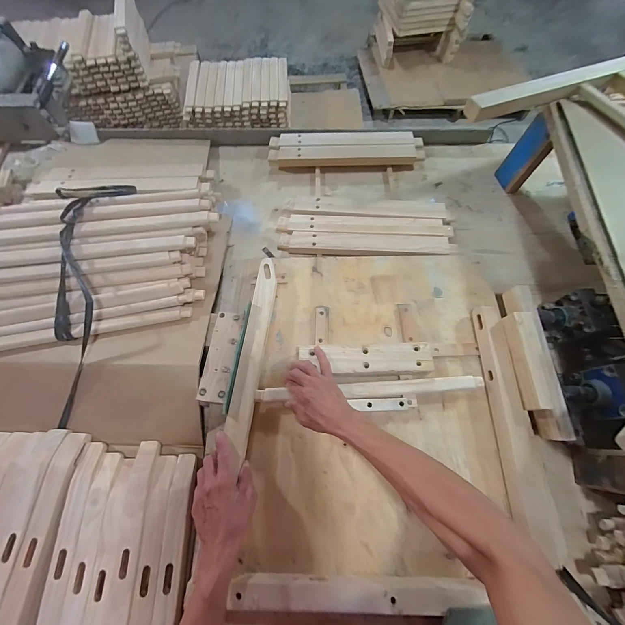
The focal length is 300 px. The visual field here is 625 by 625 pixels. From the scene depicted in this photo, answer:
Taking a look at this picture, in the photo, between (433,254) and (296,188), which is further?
(296,188)

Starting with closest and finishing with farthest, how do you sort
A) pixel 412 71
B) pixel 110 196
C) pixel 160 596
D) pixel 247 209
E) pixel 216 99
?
pixel 160 596 < pixel 110 196 < pixel 247 209 < pixel 216 99 < pixel 412 71

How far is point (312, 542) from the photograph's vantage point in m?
0.49

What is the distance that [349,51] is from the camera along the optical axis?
7.334ft

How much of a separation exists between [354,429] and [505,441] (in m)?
0.29

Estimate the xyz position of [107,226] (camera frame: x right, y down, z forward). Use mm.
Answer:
(-398, -168, 574)

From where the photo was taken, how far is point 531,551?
0.972ft

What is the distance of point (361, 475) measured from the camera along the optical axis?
0.53m

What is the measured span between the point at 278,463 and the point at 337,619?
0.23m

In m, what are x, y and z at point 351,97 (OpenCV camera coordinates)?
(0.244, -1.338, 1.842)

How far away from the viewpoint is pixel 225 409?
1.681 feet

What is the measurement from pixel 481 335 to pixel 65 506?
80.1cm

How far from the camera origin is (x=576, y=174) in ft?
1.87

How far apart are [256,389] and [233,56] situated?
268.5 cm

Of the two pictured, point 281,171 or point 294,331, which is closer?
point 294,331

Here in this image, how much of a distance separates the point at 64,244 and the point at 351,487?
672 mm

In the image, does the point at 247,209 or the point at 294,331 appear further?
the point at 247,209

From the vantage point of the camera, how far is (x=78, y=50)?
1401mm

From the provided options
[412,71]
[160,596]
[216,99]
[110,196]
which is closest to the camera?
[160,596]

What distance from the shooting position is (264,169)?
84.4cm

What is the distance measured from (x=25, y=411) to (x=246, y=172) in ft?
2.42

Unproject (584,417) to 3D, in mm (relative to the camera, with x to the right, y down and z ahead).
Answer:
(528, 203, 575)

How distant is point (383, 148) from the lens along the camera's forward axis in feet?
2.71
